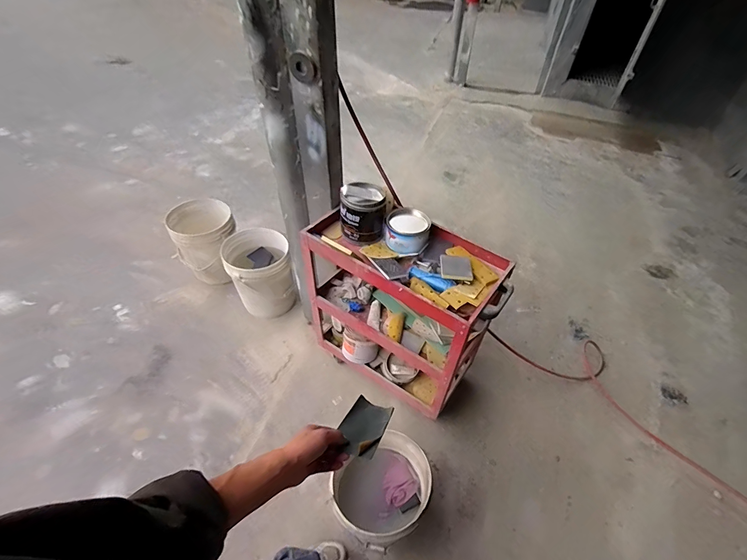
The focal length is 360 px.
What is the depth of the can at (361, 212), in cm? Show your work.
Endpoints: (364, 182), (364, 244)
Physical size ~ 21.8 cm
Size in pixels = 244 - 182 = 62 px
Distance from the camera = focal length * physical size / size in pixels = 360 * 21.8 / 62 = 126.6 cm
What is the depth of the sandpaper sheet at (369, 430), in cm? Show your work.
Endpoints: (373, 404), (348, 454)
Physical size ~ 10.1 cm
Size in pixels = sqrt((373 - 348)**2 + (454 - 404)**2) = 56 px
Distance from the camera = focal length * physical size / size in pixels = 360 * 10.1 / 56 = 64.9 cm
